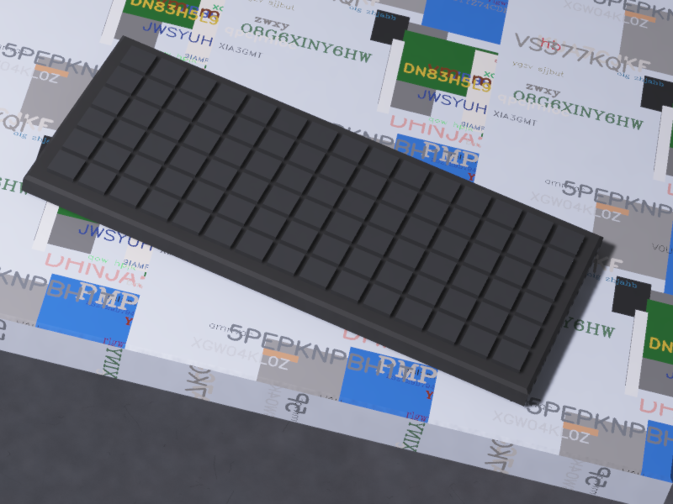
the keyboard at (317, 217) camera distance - 160 cm.
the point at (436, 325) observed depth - 156 cm.
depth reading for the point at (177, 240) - 158 cm.
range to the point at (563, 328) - 160 cm.
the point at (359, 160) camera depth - 163 cm.
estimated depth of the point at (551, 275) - 161 cm.
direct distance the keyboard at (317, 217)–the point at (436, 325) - 9 cm.
